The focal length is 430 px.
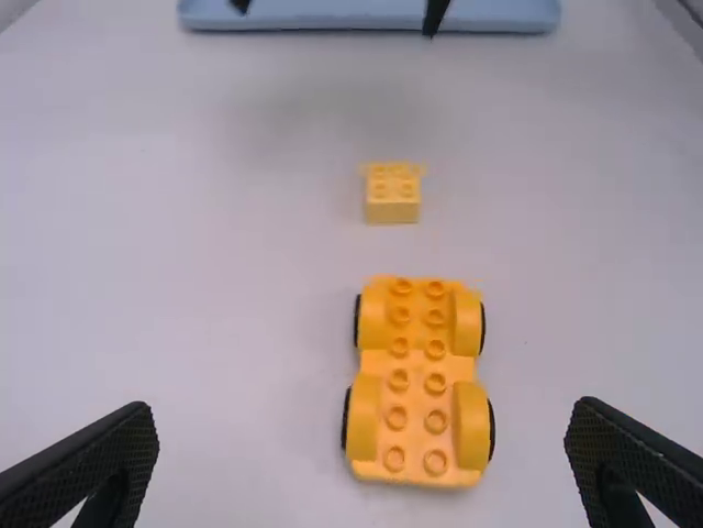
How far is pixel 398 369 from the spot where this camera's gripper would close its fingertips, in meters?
0.091

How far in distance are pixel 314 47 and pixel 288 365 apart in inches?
12.39

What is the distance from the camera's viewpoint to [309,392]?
0.208 meters

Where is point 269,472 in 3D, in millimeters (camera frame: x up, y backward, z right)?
(-90, -187, -40)

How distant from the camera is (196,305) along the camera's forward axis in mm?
237

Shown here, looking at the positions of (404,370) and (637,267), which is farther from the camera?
(637,267)

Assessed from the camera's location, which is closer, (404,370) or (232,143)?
(404,370)

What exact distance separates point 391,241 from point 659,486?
204mm

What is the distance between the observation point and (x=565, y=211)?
274 millimetres

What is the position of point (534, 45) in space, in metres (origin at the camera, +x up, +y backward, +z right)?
(0.207, -0.395, 0.161)

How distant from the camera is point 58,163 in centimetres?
31.1

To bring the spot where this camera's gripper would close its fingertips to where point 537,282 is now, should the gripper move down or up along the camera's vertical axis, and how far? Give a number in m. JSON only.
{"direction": "up", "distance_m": 0.026}

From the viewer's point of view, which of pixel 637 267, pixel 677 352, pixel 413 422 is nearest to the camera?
pixel 413 422

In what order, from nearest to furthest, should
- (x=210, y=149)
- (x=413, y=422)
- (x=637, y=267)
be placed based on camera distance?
(x=413, y=422)
(x=637, y=267)
(x=210, y=149)

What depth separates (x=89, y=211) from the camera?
28.1cm

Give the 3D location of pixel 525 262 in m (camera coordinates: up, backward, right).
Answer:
(0.003, -0.252, 0.097)

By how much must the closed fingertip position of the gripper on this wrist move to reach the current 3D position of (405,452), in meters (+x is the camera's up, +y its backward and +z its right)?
(-0.037, -0.072, 0.017)

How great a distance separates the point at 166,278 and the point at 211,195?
0.227 ft

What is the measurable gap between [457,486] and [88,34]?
0.516 meters

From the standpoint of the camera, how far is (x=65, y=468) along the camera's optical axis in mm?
67

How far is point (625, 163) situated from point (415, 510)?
27.0cm

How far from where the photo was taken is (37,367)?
0.712 ft

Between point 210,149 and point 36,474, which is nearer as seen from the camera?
point 36,474

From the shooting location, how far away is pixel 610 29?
0.411 meters

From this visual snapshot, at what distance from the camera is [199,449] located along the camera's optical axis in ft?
0.633

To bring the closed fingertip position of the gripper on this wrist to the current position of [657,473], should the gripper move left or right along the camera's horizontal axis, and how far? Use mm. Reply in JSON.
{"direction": "right", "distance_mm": 46}

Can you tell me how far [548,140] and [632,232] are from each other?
94mm
